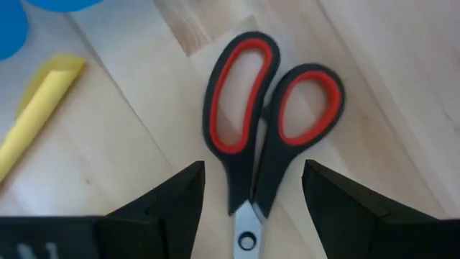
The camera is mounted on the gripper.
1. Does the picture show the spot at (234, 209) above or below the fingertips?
Below
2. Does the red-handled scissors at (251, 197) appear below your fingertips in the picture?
Yep
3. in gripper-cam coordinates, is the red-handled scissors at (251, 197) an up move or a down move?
down
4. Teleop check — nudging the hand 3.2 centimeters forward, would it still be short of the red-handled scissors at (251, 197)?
Nope
